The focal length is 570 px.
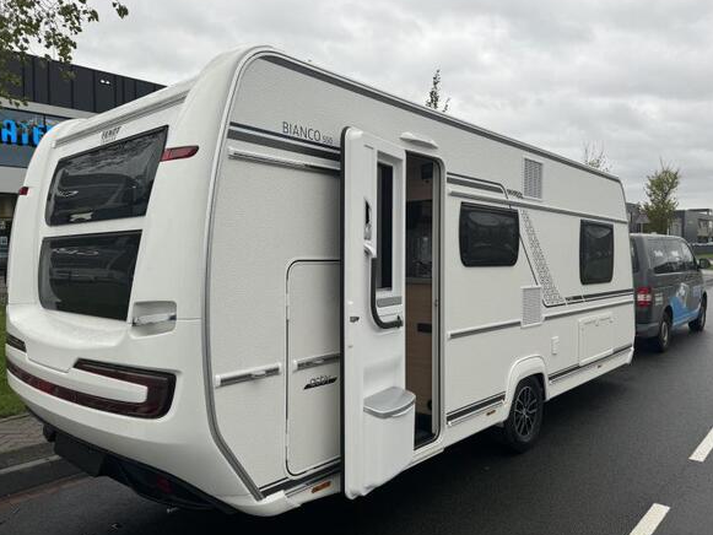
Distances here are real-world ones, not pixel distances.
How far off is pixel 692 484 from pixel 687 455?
0.64m

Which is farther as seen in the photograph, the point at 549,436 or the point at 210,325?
the point at 549,436

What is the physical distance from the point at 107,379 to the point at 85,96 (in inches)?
707

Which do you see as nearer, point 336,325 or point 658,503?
point 336,325

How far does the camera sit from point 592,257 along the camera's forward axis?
5.87 metres

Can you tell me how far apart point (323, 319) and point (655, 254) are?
7.68 meters

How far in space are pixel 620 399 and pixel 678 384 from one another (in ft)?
4.04

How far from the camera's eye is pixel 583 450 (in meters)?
4.89

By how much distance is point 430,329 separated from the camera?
4.11 metres

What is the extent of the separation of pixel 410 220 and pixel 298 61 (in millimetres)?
1772

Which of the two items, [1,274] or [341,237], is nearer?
[341,237]

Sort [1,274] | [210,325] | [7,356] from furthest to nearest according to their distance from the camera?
[1,274] → [7,356] → [210,325]

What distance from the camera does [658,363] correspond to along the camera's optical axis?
8493 mm

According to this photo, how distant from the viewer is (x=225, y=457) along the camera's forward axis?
8.09ft

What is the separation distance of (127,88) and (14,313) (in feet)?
55.5

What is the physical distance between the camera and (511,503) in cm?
388

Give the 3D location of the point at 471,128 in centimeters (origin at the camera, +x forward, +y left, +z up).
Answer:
(409, -83, 100)

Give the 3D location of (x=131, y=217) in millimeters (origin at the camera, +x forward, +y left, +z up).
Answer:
(2829, 1103, 244)

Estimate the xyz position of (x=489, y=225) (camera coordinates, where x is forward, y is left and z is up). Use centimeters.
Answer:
(424, -99, 31)

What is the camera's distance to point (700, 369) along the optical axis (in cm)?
802

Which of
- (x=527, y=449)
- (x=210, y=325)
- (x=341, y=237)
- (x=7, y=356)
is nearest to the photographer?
(x=210, y=325)

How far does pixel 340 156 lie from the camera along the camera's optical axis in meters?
2.99

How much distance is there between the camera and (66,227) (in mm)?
3383
